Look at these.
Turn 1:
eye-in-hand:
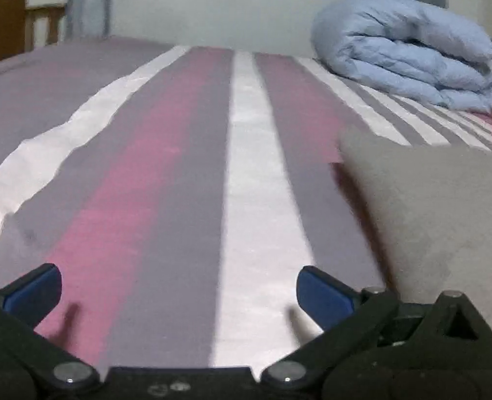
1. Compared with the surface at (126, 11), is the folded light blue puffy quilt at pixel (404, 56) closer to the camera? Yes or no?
Yes.
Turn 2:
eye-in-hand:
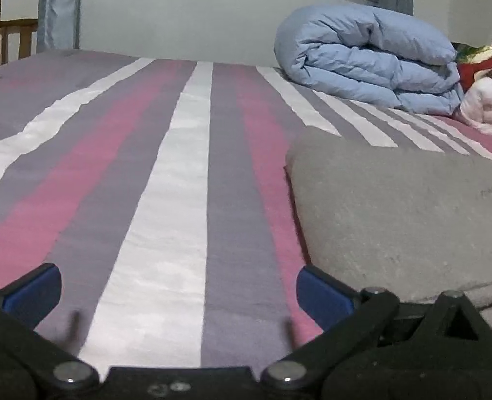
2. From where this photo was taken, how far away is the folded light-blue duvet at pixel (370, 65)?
88.2 cm.
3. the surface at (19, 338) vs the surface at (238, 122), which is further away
The surface at (238, 122).
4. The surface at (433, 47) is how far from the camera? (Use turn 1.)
82.4 cm.
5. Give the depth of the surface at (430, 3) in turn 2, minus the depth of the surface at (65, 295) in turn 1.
148.1 cm.
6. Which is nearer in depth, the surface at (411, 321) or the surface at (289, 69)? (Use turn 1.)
The surface at (411, 321).
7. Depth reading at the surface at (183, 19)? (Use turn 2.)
155.9 cm.
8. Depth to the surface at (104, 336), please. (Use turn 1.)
14.4 cm.
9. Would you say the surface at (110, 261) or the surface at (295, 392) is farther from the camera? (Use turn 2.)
The surface at (110, 261).
